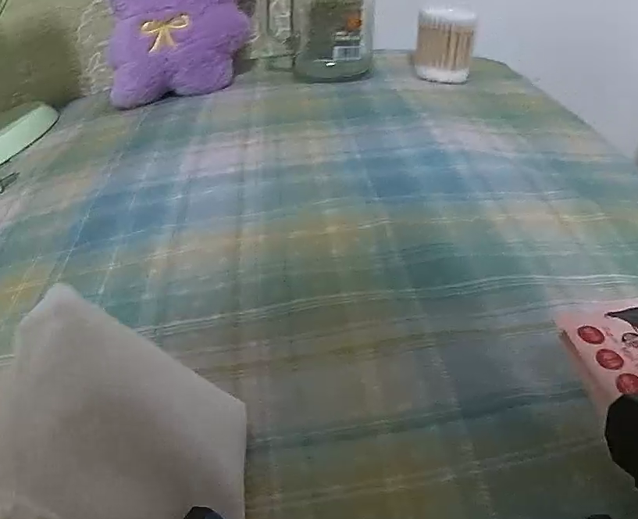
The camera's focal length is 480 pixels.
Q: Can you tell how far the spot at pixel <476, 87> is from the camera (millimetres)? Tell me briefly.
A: I'd estimate 421 mm.
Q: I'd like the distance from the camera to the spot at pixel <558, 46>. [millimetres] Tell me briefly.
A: Looks like 521 mm.
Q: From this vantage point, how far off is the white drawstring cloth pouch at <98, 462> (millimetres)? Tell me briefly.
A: Somewhere near 90 mm.
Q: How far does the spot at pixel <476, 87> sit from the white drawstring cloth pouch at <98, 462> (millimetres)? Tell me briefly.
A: Roughly 436 mm in a straight line.
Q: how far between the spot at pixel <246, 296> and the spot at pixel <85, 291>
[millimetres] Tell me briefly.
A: Looks like 82 mm.
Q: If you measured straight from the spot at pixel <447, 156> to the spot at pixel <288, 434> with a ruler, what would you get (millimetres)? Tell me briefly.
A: About 209 mm.
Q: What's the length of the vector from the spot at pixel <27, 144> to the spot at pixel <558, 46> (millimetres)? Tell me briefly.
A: About 605 mm.
